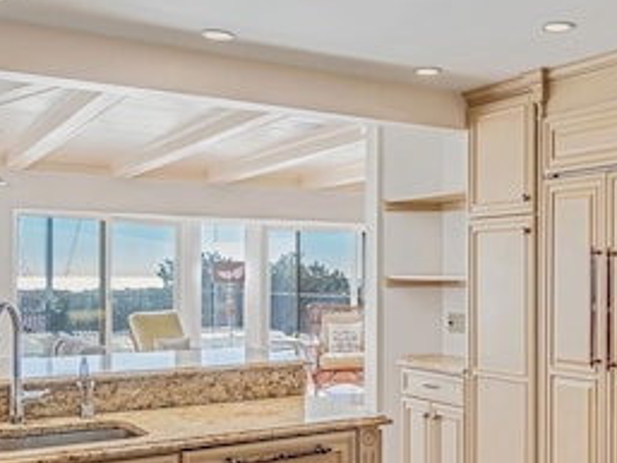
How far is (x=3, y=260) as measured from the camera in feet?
29.1

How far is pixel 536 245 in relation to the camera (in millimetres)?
3943

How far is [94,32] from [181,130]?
141 inches

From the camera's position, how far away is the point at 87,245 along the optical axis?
9.40 metres

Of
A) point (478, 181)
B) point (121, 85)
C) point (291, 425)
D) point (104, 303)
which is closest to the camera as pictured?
point (291, 425)

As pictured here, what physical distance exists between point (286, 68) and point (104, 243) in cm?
587

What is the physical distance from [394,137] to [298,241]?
543 cm

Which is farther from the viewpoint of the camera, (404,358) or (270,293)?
(270,293)

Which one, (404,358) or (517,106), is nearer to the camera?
(517,106)

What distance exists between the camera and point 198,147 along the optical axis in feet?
23.1

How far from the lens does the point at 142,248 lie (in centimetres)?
970

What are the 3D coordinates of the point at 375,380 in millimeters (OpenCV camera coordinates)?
(406, 891, 5087)

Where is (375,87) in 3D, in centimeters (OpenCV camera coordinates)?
(34, -70, 423)

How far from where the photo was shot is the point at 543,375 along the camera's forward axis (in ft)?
12.7

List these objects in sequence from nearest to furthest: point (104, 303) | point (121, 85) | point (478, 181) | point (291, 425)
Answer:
point (291, 425), point (121, 85), point (478, 181), point (104, 303)

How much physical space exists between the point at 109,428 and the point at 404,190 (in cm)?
258

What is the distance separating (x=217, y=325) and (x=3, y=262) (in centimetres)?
233

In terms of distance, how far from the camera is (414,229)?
523 centimetres

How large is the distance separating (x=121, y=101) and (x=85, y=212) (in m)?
3.61

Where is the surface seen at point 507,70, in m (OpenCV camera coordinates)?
(0.93, -0.76, 3.95)

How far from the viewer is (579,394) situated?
3628mm

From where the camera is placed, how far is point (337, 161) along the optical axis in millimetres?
8597
